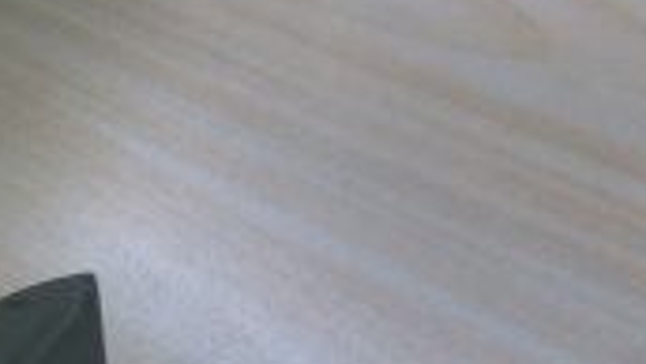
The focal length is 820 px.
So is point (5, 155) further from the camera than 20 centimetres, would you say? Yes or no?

no

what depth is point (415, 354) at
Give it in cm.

10.6

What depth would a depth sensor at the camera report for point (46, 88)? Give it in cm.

13.2

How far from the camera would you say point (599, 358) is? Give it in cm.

10.5

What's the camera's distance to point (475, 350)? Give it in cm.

10.6

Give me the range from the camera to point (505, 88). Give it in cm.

12.9

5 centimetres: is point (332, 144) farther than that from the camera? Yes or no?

yes

